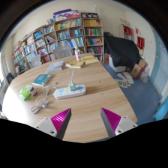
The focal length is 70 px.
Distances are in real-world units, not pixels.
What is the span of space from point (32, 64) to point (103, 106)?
237.7 cm

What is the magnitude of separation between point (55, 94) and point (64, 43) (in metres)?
1.82

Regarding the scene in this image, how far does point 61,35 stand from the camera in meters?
1.43

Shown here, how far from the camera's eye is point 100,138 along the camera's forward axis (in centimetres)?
21.7

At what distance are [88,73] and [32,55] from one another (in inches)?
88.44

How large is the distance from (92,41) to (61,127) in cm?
224.0

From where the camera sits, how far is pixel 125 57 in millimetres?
1520

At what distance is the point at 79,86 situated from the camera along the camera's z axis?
45.2 cm

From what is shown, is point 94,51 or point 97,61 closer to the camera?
point 97,61

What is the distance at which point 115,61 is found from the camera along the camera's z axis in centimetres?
160.4

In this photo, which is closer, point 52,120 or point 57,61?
point 52,120

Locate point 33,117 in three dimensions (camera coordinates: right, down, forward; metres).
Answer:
(-0.365, 0.240, 0.307)

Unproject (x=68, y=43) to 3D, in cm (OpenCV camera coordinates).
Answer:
(-47.1, -121.2, 167.8)

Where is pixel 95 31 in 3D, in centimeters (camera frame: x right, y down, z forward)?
(36.1, -166.5, 153.2)

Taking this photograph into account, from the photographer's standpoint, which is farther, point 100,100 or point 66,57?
point 66,57

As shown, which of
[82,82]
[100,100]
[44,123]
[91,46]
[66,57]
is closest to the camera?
[44,123]

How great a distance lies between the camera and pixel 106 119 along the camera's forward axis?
10.3cm

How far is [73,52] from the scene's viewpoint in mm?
1911

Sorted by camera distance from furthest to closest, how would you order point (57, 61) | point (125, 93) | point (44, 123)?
point (125, 93)
point (57, 61)
point (44, 123)

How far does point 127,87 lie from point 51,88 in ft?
5.14

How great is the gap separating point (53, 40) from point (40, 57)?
2.169ft

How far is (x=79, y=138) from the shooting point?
0.749ft

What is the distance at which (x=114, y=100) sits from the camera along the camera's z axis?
371mm
